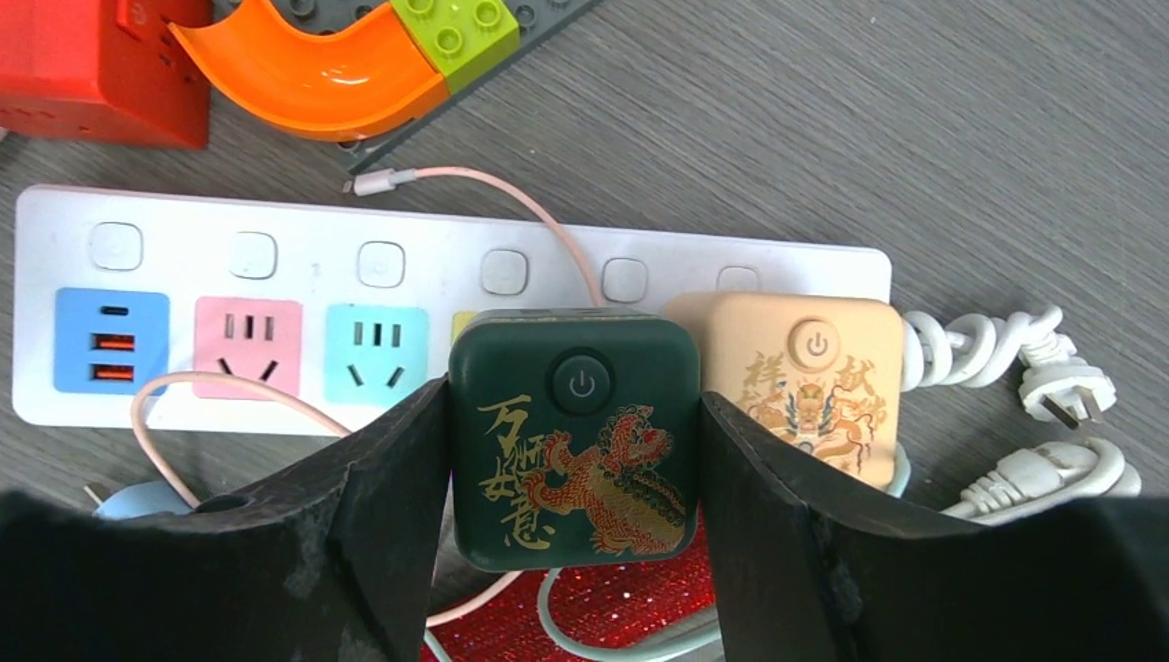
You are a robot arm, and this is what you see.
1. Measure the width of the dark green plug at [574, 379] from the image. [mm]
54 millimeters.
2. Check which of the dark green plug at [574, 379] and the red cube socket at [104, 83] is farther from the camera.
The red cube socket.
